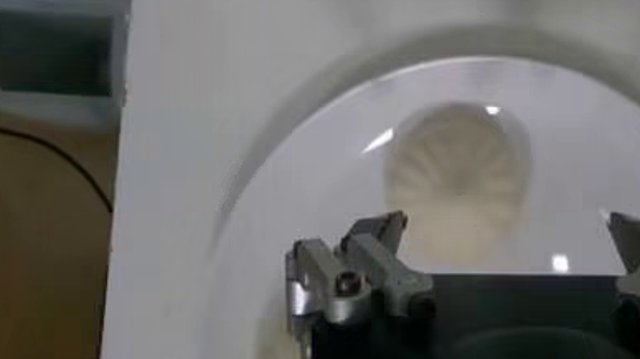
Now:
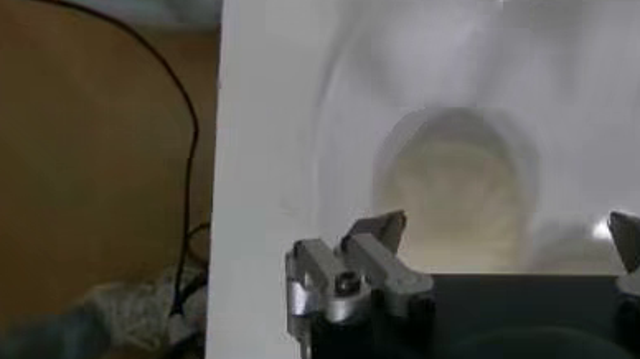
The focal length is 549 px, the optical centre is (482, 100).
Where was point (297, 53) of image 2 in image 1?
[184, 215]
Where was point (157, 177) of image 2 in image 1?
[77, 278]
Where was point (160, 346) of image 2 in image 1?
out of view
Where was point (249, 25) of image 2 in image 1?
[139, 190]
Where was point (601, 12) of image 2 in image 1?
[463, 171]
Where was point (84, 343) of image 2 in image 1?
out of view
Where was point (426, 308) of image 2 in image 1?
on the gripper
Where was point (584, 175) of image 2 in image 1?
hidden
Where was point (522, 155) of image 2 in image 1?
hidden
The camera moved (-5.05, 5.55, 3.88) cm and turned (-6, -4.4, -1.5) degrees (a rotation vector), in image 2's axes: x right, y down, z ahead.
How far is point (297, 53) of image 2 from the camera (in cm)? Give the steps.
Same point in image 1: (184, 215)
Lens distortion: small
Corrected for the turn = (184, 215) rotated by (6, 4.4, 1.5) degrees = (238, 146)
Parallax in y = 146 - 53 = 93 px
Pixels from centre = 146 - 100 = 46 px
Depth = (focal length * move down - pixels from centre * move ahead) / parallax = (549 * 5.55 - 46 * 3.88) / 93 = (3046.95 - 178.48) / 93 = 2868.47 / 93 = 30.8 cm
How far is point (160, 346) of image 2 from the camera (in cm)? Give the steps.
Same point in image 1: out of view, so can't triangulate
Estimated depth: about 101.4 cm
